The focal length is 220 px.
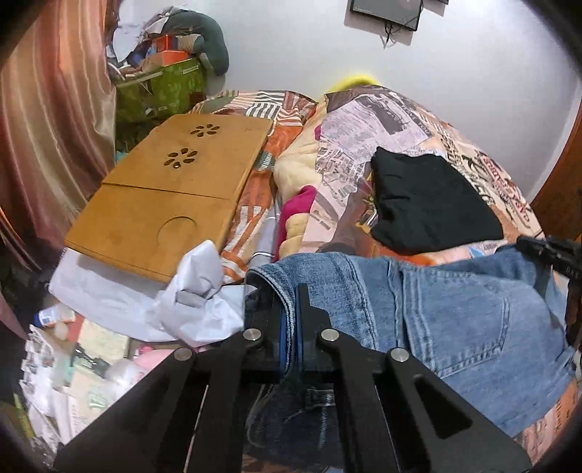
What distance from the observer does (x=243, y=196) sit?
419 mm

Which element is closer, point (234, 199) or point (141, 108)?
point (234, 199)

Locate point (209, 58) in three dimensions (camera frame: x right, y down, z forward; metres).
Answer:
(-0.512, -1.089, 0.989)

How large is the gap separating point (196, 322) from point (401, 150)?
543 millimetres

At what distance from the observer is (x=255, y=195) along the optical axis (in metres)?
0.429

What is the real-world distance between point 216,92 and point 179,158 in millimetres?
1232

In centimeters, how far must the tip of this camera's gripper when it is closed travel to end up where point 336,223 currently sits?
16.7

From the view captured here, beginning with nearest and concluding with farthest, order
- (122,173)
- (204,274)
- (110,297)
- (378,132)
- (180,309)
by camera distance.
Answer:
(180,309) → (204,274) → (110,297) → (122,173) → (378,132)

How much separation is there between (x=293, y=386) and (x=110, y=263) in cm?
33.5

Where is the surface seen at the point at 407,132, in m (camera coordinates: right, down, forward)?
(0.306, -0.271, 0.493)

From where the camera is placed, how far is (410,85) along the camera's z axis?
106.1 cm

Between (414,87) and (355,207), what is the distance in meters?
1.382

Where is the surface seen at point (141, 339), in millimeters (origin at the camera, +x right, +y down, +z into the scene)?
(-251, 174, 279)

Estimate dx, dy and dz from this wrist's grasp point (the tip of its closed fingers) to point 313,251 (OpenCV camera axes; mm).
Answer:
(22, -18, 101)

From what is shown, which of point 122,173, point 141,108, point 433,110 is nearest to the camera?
point 122,173

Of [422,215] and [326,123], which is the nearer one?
[422,215]

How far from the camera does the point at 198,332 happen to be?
0.795 feet

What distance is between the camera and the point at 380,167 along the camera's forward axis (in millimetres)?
386

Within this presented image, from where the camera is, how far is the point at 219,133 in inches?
19.67

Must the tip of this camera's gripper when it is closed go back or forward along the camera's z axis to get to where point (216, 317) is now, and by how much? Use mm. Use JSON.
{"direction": "forward", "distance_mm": 136}

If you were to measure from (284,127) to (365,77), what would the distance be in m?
0.883

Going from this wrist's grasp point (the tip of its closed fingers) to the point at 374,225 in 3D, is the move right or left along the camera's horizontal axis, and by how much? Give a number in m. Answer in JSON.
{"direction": "right", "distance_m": 0.118}

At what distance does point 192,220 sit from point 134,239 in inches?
4.11

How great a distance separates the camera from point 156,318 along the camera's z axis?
0.978 feet

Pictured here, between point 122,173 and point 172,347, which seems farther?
point 122,173

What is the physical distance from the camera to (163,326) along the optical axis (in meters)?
0.289

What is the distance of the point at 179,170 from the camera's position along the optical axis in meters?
0.396
